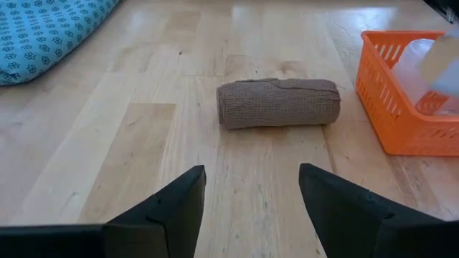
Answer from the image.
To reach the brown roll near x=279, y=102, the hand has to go right.
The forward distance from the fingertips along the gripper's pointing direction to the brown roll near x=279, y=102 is 94 millimeters.
